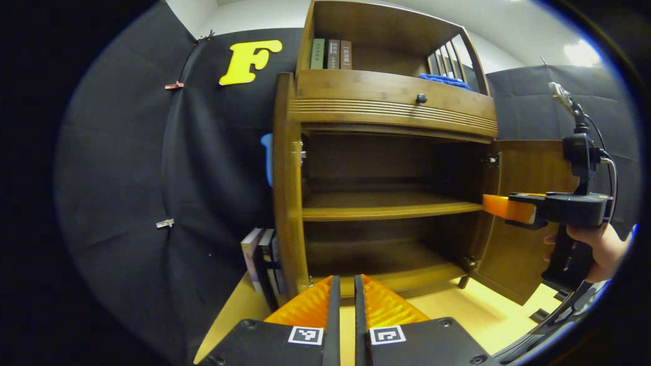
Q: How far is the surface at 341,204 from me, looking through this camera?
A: About 0.563 meters.
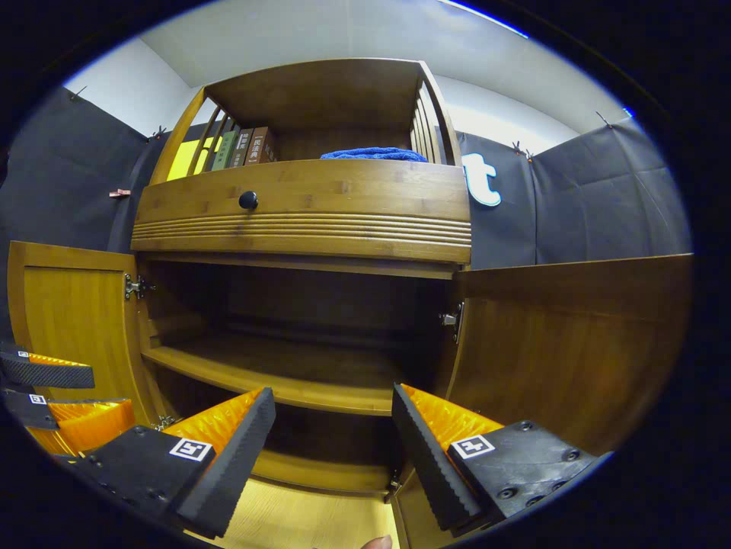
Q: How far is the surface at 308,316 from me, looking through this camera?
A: About 0.253 meters.
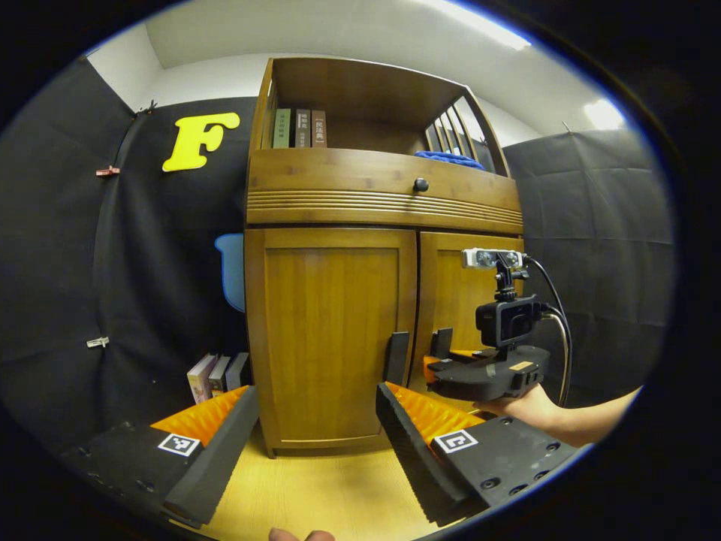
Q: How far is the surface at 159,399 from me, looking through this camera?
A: About 0.580 meters.
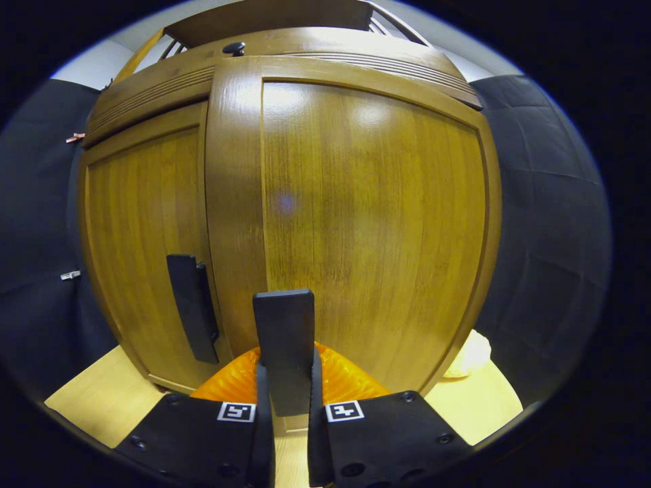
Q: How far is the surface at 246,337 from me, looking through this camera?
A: About 0.122 meters.
